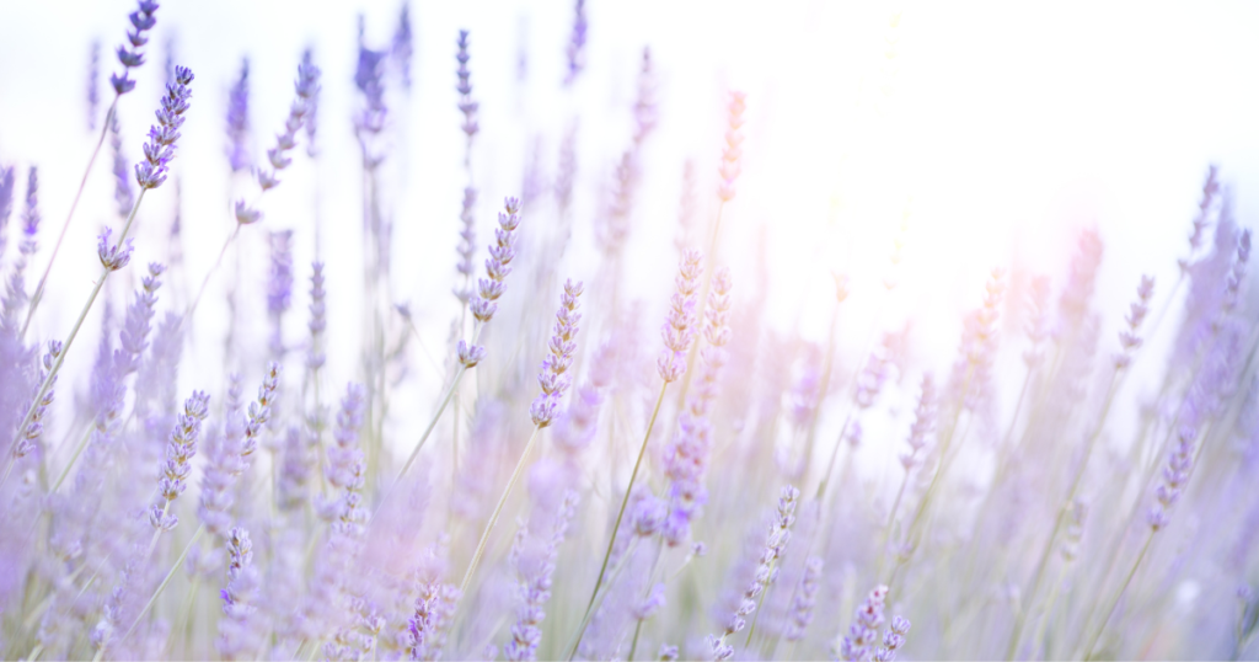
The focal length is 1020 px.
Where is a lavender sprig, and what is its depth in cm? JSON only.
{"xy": [540, 405], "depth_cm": 36.8}
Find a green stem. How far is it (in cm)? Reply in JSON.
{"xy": [619, 521], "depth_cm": 34.9}
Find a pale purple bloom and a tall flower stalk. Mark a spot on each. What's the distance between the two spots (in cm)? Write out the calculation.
Pale purple bloom: pixel (535, 580), depth ≈ 40.1 cm
Tall flower stalk: pixel (666, 370), depth ≈ 38.1 cm
Difference across the image ≈ 9.7 cm
Depth difference = 40.1 - 38.1 = 2.0 cm
Total distance = √(difference across the image² + depth difference²) = √(9.7² + 2.0²) = 9.9 cm
